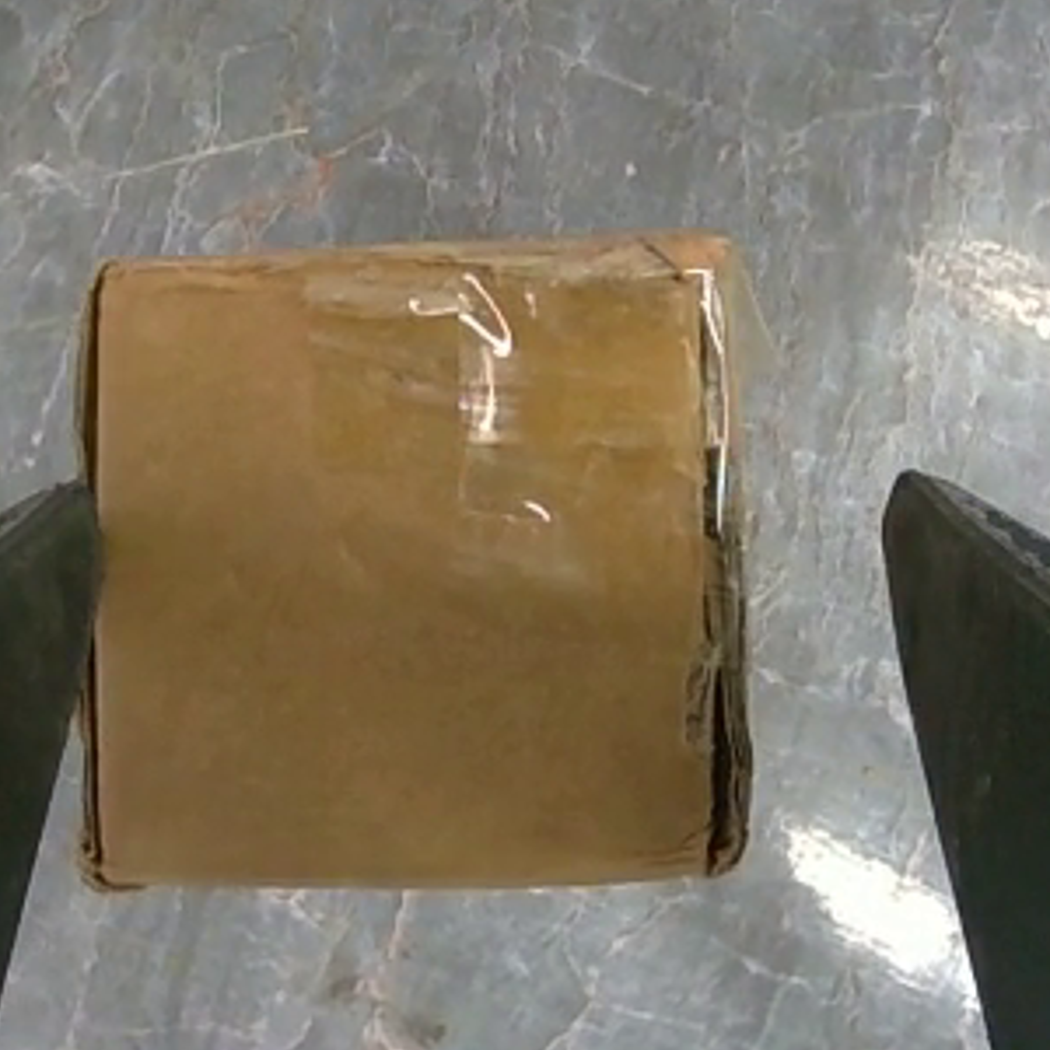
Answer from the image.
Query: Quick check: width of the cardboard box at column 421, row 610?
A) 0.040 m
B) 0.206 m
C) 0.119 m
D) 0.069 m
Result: D)
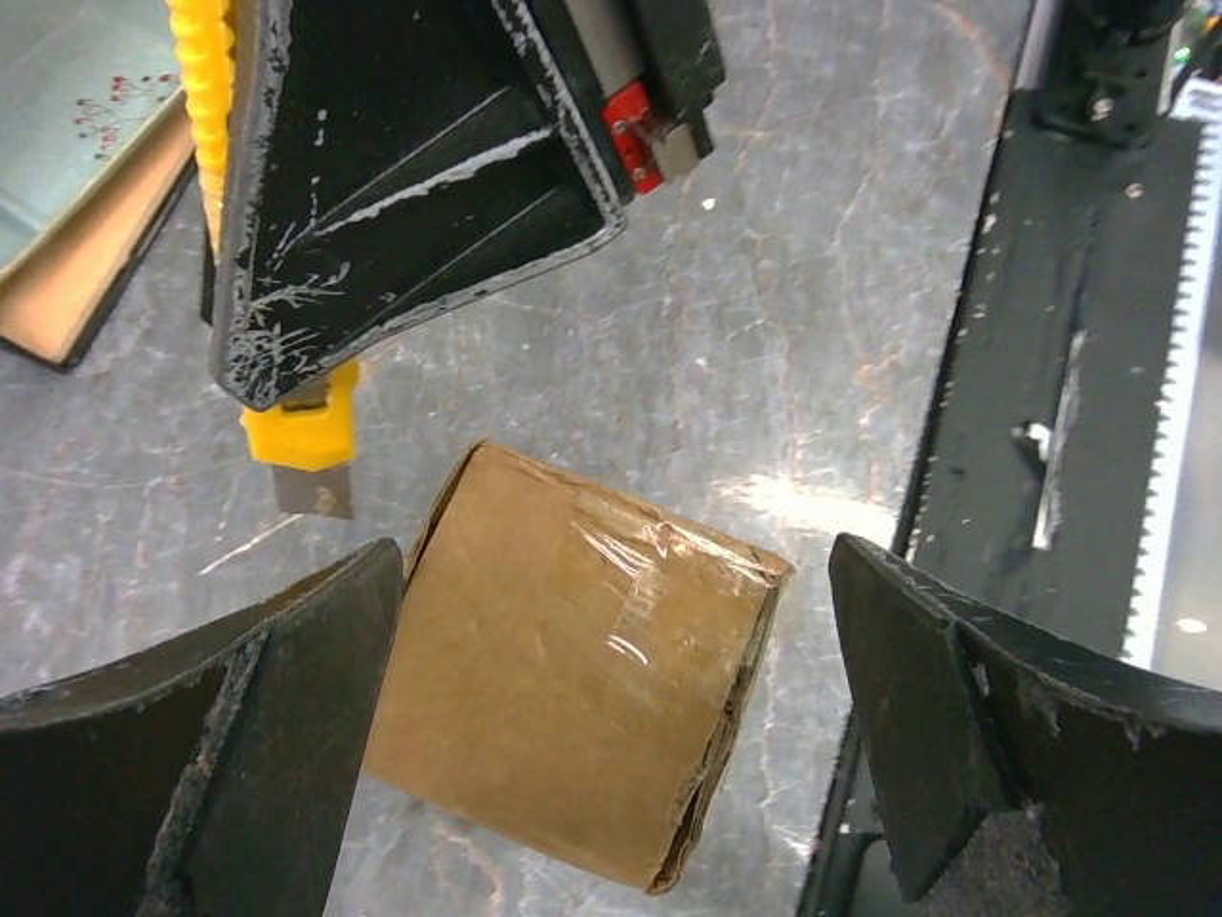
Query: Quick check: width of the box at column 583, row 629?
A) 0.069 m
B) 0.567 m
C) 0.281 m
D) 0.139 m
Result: A)
